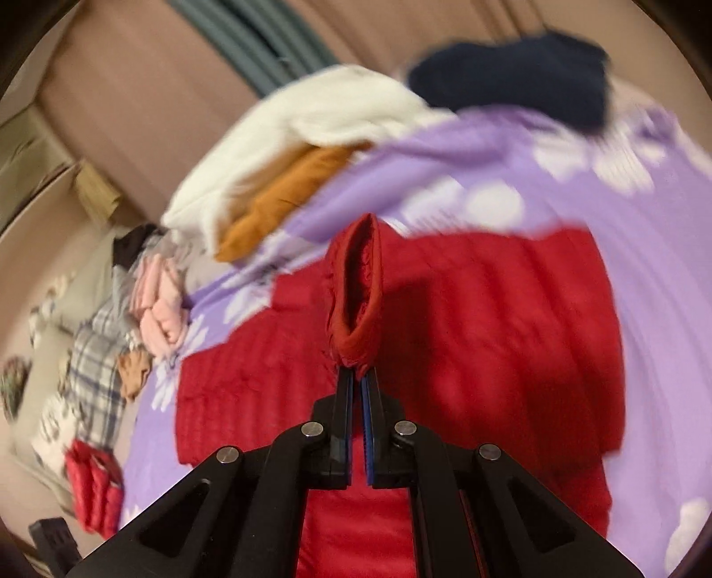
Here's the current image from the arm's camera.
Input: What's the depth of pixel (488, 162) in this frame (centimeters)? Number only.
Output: 30
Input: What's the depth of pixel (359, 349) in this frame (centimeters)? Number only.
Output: 11
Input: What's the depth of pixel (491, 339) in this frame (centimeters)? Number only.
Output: 15
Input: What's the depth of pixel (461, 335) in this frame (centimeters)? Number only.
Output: 17
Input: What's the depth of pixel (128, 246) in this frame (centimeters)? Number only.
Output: 105
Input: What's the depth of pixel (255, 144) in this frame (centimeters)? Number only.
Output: 39
